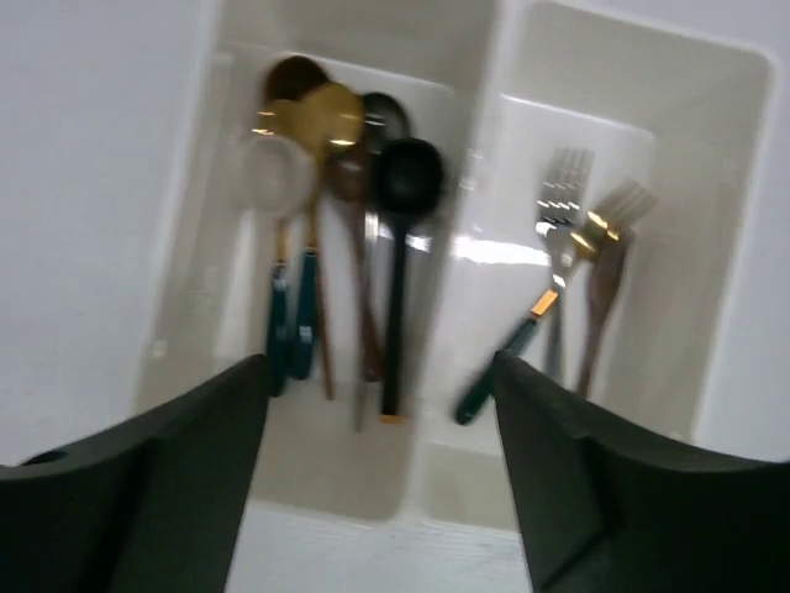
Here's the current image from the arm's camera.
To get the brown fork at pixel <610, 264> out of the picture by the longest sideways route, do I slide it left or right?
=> Left.
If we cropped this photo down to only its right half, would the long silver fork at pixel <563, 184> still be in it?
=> Yes.
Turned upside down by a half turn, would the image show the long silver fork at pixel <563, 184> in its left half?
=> Yes.
